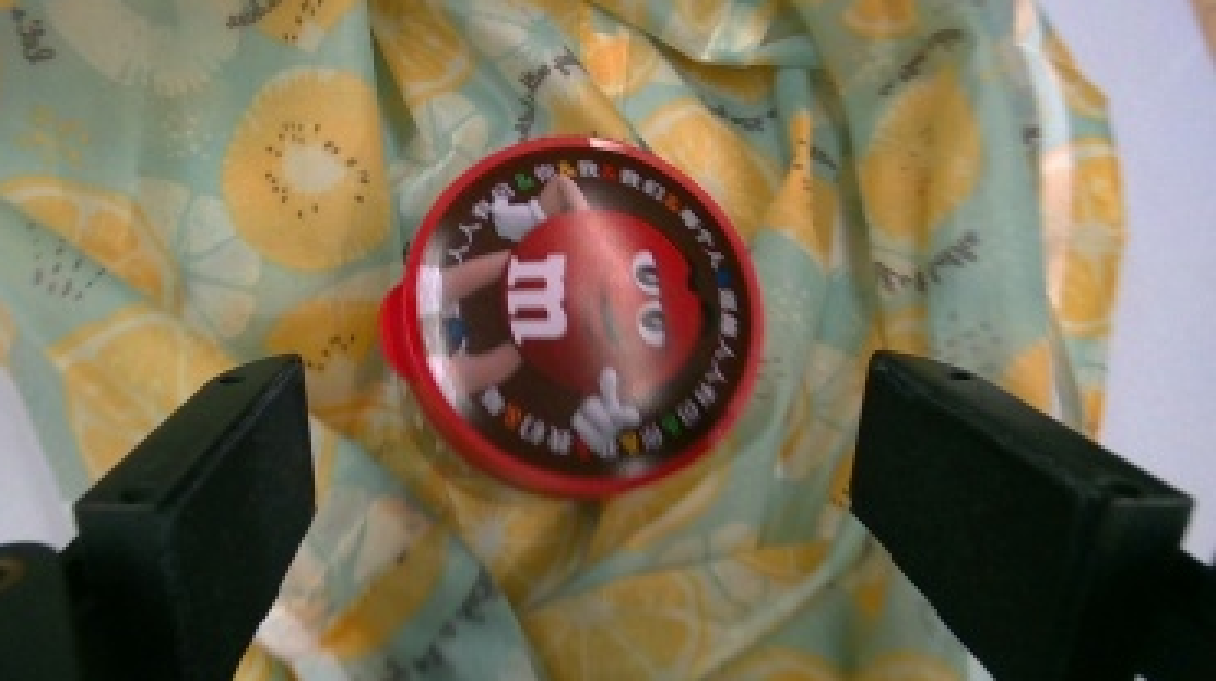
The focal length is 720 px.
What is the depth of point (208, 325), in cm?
16.7
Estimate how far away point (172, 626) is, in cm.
6.3
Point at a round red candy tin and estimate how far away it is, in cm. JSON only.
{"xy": [571, 312], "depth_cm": 12.2}
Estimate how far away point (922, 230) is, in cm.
17.9
